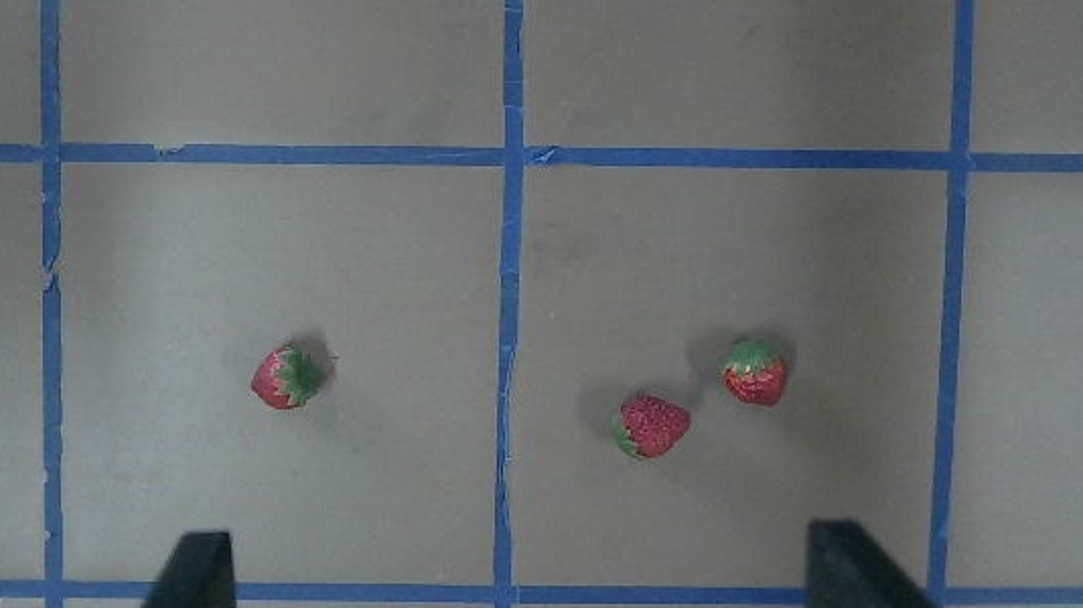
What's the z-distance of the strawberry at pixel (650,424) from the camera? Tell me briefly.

The z-distance from the camera to the strawberry at pixel (650,424) is 47.7 cm.

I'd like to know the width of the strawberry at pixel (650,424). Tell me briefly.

The real width of the strawberry at pixel (650,424) is roughly 3.2 cm.

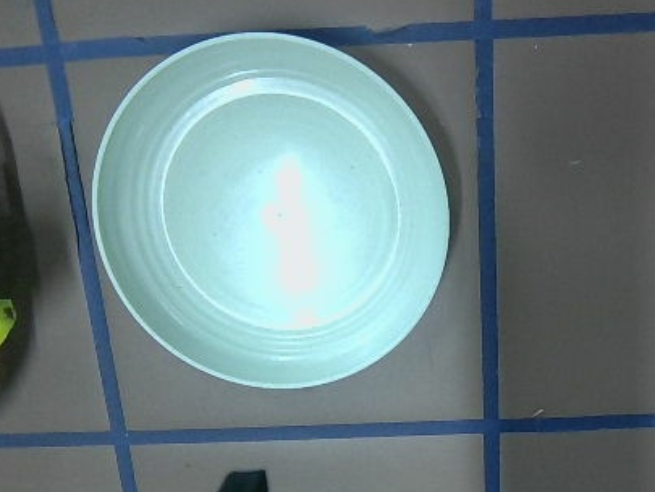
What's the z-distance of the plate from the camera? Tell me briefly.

The z-distance from the camera to the plate is 43.2 cm.

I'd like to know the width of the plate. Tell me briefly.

The real width of the plate is roughly 19.7 cm.

